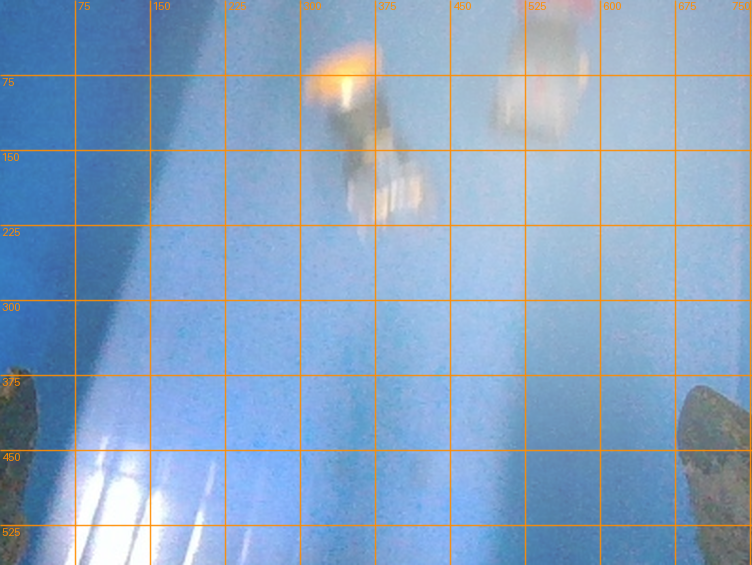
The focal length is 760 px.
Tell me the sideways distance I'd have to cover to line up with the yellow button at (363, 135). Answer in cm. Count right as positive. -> +2.2
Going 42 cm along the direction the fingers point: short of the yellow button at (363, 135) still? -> no
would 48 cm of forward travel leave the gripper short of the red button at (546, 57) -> no
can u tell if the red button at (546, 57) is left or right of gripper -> right
